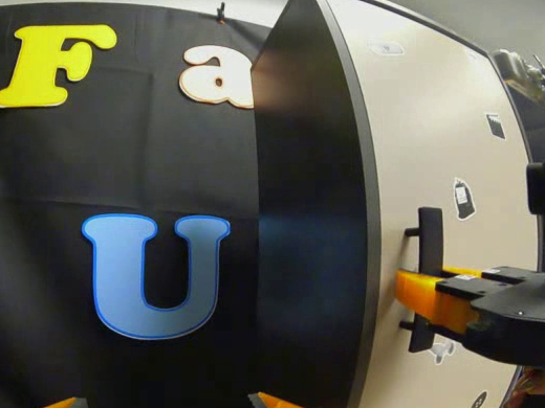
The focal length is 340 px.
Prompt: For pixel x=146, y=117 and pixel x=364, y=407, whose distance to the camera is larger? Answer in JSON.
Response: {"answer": "pixel x=146, y=117"}

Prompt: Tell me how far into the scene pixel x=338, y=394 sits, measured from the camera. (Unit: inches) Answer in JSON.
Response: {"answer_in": 12.3}

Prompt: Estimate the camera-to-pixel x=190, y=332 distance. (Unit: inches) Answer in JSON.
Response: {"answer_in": 27.2}

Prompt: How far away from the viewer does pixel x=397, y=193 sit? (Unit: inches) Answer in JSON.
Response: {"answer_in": 13.3}

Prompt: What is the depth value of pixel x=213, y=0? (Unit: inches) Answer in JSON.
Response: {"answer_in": 41.0}

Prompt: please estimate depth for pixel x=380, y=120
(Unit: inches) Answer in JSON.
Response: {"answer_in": 13.9}

